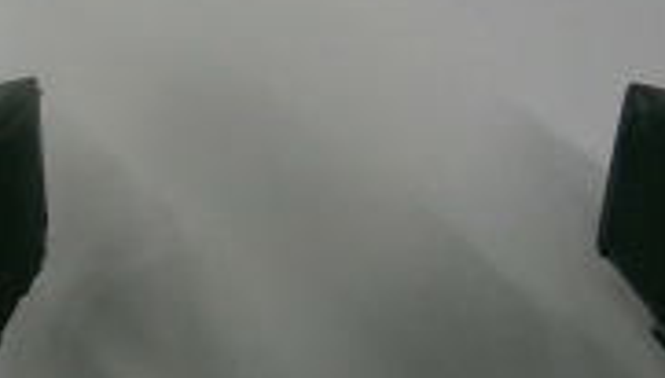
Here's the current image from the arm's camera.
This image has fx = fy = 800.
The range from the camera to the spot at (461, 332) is 0.128 meters.
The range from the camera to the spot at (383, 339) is 0.125 meters.
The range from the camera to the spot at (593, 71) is 0.154 meters.
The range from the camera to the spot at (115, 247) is 0.125 meters.
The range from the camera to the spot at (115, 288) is 0.122 meters.
